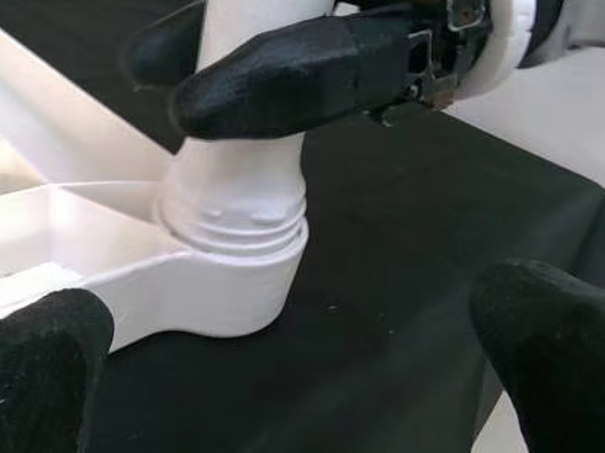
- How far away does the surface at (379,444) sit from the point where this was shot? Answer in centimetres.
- 24.6 centimetres, roughly.
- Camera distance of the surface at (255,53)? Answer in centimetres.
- That's 14.6 centimetres.
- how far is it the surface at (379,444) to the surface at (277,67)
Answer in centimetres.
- approx 16.6 centimetres
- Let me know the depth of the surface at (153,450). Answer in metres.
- 0.194 metres from the camera.
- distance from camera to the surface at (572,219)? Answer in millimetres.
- Estimated at 424 millimetres.
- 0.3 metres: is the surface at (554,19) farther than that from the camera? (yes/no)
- No.
